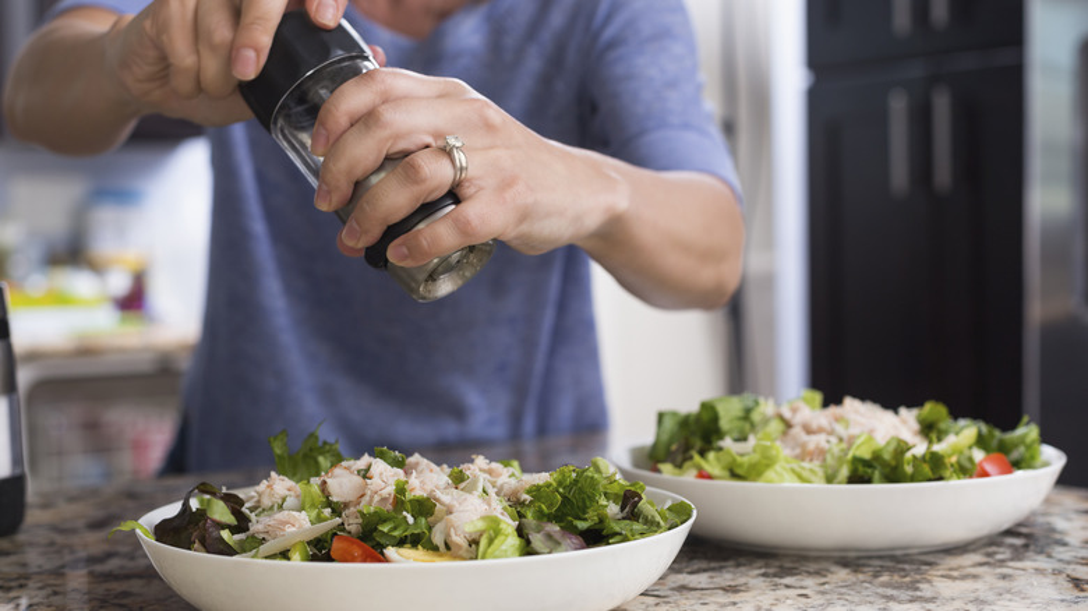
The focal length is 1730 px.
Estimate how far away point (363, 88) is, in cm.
80.7
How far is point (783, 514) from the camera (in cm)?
81.7
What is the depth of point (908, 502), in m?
0.810
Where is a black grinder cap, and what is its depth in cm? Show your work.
Location: (297, 59)
Endpoints: (246, 101), (346, 21)
Span in pixels = √((346 - 246)² + (101 - 21)²) = 128 px
Physical span ≈ 6.1 cm
Depth = focal length × physical span / span in pixels = 1730 × 6.1 / 128 = 82.4 cm
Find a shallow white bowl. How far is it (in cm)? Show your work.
Location: (855, 508)
Endpoints: (613, 462), (1039, 504)
Span in pixels = √((1039 - 613)² + (504 - 462)²) = 428 px
Physical span ≈ 20.3 cm
Depth = focal length × physical span / span in pixels = 1730 × 20.3 / 428 = 82.1 cm
